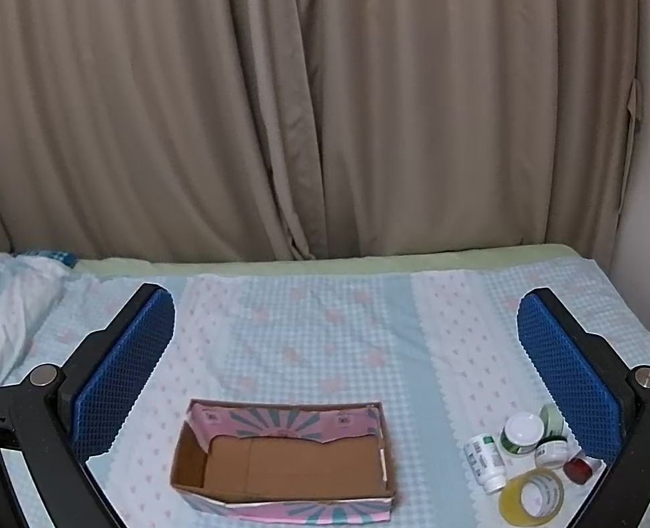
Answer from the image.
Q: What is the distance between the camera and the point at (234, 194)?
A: 102.9 cm.
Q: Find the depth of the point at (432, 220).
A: 102.0 cm.
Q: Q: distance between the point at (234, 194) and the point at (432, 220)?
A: 51.2 cm.
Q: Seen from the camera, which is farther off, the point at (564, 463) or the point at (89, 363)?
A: The point at (564, 463).
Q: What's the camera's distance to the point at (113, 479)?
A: 56.4 cm.
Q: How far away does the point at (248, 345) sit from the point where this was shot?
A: 84.5 cm.
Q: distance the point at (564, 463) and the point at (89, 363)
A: 64.5 cm.
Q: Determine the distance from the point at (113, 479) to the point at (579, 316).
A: 96.2 cm.
